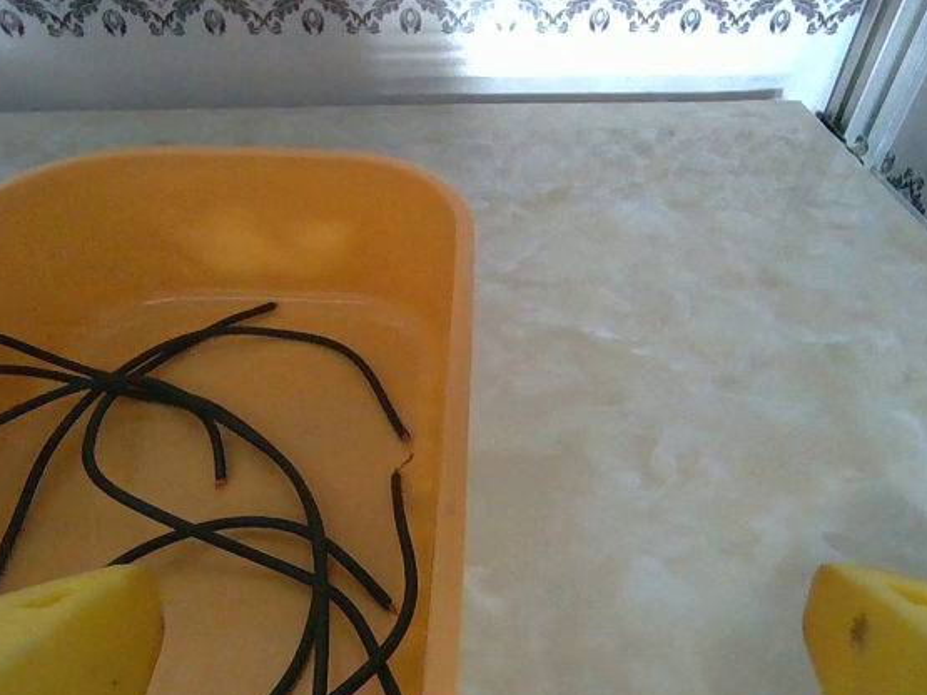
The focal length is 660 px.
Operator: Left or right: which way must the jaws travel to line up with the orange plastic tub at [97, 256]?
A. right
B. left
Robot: B.
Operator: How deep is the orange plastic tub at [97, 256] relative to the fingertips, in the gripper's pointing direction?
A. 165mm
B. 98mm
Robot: A.
